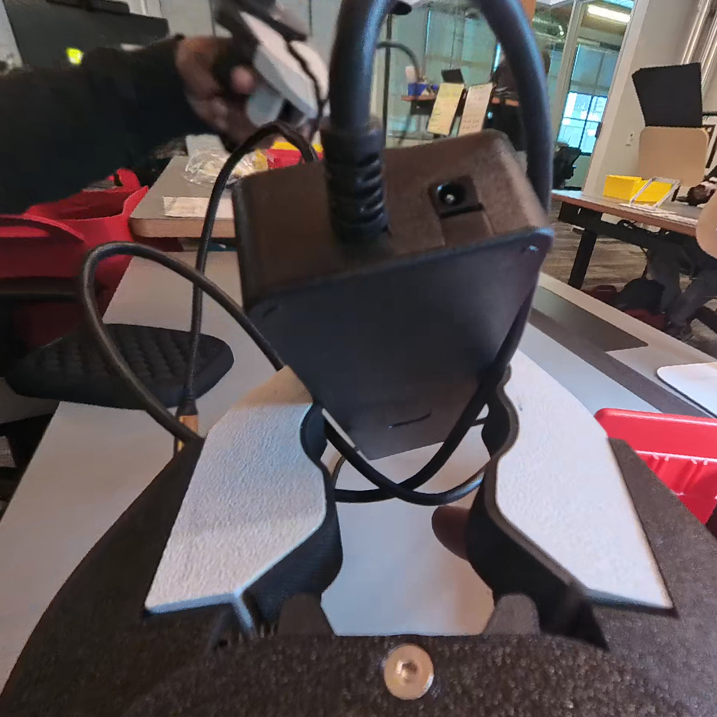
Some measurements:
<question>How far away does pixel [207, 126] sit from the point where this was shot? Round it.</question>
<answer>42 cm</answer>
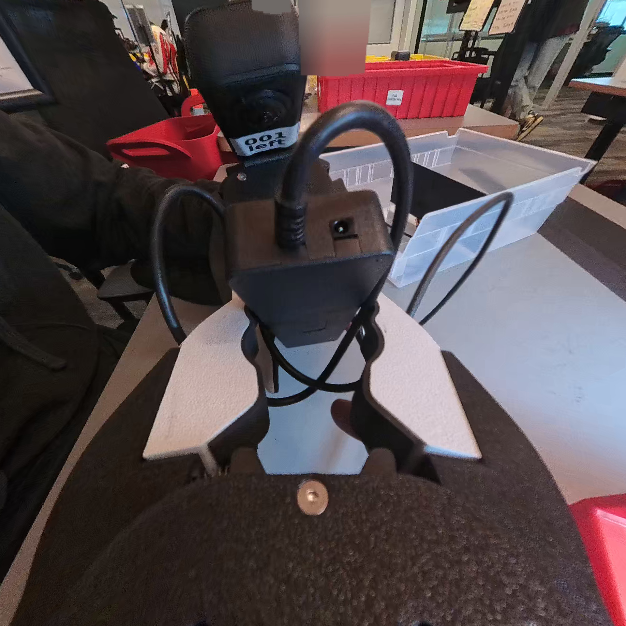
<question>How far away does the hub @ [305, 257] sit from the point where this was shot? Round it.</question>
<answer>7 cm</answer>
